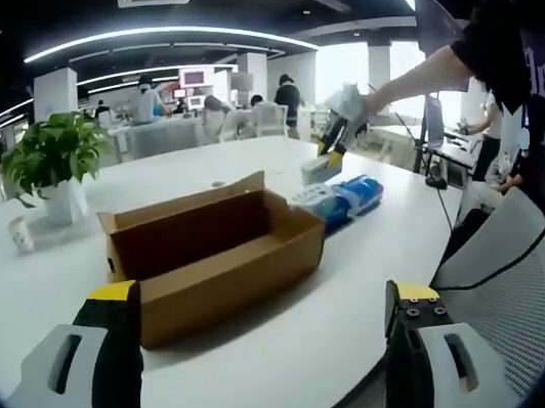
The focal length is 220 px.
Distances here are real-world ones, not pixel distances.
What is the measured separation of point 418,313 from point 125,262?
0.359m

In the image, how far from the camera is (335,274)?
32.8 centimetres

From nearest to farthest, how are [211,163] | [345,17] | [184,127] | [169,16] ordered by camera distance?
[211,163]
[184,127]
[169,16]
[345,17]

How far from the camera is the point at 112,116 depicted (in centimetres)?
381.0

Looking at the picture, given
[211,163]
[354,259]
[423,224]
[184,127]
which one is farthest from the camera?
[184,127]

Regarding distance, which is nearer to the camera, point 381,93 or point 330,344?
point 330,344

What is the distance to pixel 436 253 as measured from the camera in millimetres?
346

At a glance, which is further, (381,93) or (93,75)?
(93,75)

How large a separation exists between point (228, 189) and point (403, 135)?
2.167m

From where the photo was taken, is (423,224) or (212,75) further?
(212,75)

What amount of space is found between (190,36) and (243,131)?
333.6 cm

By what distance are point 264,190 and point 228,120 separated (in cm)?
250.2

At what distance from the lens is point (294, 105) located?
3.408 metres

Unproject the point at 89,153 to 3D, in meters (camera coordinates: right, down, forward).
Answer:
(-0.497, -0.130, 0.423)

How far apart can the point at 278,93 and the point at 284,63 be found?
136.32 inches

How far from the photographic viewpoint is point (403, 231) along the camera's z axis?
424 mm

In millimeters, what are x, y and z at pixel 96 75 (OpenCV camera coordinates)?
(-5094, -3708, 3881)

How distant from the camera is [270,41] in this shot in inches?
186.54

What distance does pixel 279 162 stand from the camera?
86.1 centimetres

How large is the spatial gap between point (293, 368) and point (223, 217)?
0.872 ft

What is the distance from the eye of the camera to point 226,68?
5743 millimetres

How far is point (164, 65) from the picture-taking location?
503.2 cm

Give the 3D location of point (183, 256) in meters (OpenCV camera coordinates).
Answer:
(-0.148, 0.090, 0.338)
